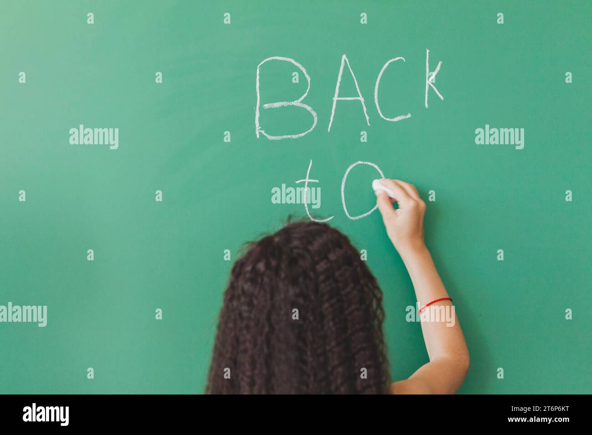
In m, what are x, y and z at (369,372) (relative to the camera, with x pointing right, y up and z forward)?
(0.10, -0.22, 0.62)

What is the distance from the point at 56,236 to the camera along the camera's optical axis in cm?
83

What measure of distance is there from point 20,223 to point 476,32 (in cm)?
93

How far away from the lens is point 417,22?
0.85 metres

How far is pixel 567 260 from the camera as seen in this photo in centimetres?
86

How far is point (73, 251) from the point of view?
2.72ft

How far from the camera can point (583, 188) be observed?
0.87 m

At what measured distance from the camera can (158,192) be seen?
833mm

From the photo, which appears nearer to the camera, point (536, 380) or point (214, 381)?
point (214, 381)

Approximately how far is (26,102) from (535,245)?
39.5 inches

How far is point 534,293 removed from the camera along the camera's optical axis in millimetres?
860

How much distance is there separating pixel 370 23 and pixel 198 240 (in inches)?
20.7

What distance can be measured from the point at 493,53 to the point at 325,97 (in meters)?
0.34

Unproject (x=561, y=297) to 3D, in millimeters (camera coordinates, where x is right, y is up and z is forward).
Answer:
(515, -156, 861)

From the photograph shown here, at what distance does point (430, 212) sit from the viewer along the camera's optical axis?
2.79 ft

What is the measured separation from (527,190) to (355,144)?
1.14ft

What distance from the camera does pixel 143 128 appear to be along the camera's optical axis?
32.8 inches

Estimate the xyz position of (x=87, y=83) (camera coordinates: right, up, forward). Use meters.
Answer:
(-0.39, 0.25, 0.83)

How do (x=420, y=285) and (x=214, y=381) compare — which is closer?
(x=214, y=381)

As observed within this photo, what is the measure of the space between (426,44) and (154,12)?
52cm
